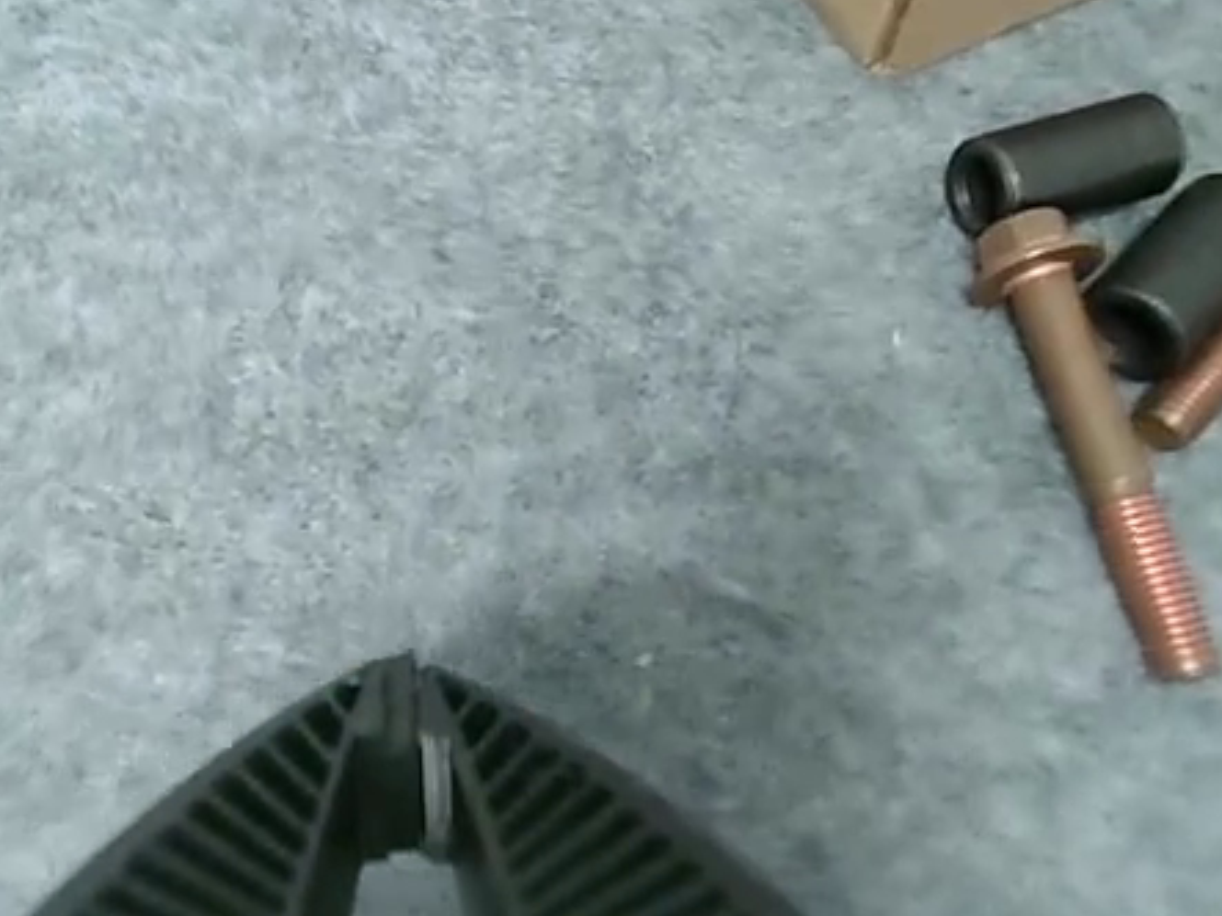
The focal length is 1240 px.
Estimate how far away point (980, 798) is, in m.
0.175
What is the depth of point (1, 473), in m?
0.186
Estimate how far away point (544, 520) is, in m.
0.188
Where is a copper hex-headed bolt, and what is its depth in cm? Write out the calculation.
Position in the image: (1033, 260)
Opposite edges: (1018, 213), (1151, 672)
Size in pixels = sqrt((1151 - 1018)^2 + (672 - 213)^2) = 478 px
Real size ≈ 7.3 cm
Distance from the camera = focal length * real size / size in pixels = 1240 * 7.3 / 478 = 18.9 cm
